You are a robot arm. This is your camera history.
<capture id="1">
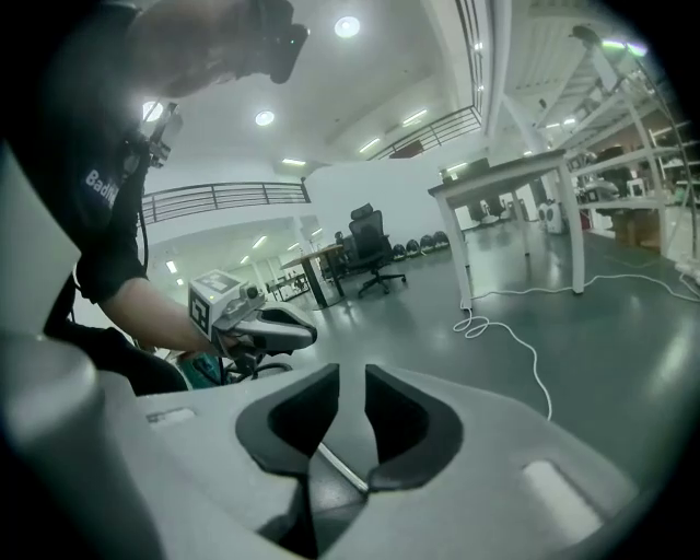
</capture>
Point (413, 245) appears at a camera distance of three hundred sixty-eight centimetres.
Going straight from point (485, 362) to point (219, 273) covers eighty-four centimetres.
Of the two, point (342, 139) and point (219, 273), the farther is point (342, 139).
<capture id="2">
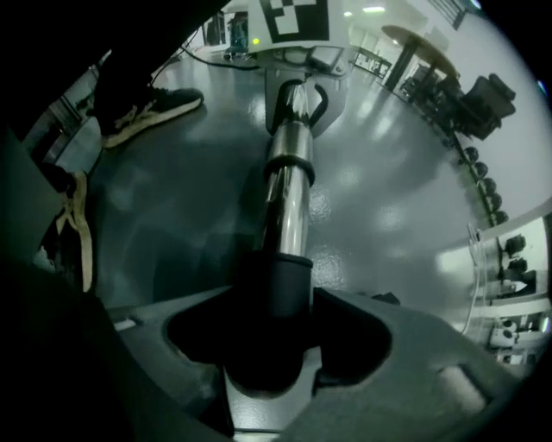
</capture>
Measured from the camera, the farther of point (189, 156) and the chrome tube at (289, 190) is point (189, 156).
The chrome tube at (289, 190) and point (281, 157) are three centimetres apart.
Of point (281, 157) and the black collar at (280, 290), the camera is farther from point (281, 157).
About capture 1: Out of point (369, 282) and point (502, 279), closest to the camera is point (502, 279).
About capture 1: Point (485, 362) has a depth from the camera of fifty centimetres.
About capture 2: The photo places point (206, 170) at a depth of seventeen centimetres.
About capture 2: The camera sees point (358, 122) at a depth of twenty-six centimetres.
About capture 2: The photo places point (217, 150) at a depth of nineteen centimetres.
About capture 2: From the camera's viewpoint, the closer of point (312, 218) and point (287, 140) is point (287, 140).
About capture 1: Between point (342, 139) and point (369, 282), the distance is five hundred fifty-five centimetres.
